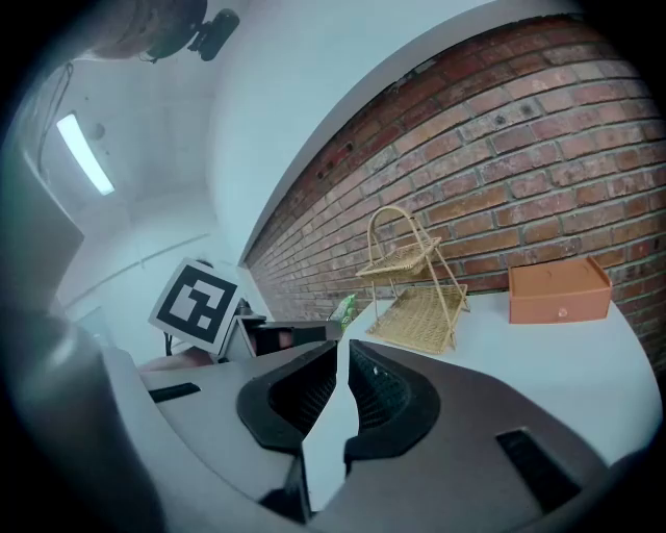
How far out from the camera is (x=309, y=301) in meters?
1.208

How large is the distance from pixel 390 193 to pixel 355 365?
1.716ft

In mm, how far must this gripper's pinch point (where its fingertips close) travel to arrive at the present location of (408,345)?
279

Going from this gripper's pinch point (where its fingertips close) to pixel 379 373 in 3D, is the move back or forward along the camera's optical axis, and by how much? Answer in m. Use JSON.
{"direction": "back", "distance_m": 0.035}

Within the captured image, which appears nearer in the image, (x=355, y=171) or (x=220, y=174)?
(x=355, y=171)

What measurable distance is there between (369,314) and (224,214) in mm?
2220

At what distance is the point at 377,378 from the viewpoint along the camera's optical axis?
7.3 cm

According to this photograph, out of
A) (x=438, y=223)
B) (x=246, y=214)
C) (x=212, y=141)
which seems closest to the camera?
(x=438, y=223)

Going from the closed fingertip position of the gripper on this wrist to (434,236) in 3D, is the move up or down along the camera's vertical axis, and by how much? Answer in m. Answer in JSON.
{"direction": "up", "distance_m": 0.144}

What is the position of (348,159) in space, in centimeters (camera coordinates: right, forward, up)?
(3.2, 53.2, 40.5)

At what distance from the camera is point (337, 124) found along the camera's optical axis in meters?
0.420

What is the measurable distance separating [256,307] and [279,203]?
6.902ft

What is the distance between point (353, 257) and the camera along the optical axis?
714 millimetres

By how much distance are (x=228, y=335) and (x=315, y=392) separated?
0.075 meters

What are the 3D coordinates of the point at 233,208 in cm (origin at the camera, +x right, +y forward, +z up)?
(-105.3, 134.3, 57.2)

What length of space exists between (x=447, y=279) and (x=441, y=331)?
0.671ft

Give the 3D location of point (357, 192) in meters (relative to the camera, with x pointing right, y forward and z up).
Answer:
(0.068, 0.566, 0.283)

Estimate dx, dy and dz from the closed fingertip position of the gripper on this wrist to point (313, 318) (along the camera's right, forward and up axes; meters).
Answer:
(-0.211, 1.181, -0.386)

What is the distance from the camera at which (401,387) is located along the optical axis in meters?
0.057

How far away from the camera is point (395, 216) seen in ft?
1.645

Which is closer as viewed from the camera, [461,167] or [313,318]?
[461,167]

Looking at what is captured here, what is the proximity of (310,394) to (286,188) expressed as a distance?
87.6 cm

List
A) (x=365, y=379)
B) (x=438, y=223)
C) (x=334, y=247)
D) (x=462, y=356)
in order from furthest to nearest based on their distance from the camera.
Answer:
(x=334, y=247), (x=438, y=223), (x=462, y=356), (x=365, y=379)

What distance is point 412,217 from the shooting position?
1.030 feet

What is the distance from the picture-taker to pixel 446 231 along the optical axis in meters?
0.410

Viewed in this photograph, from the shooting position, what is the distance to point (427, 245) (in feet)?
1.283
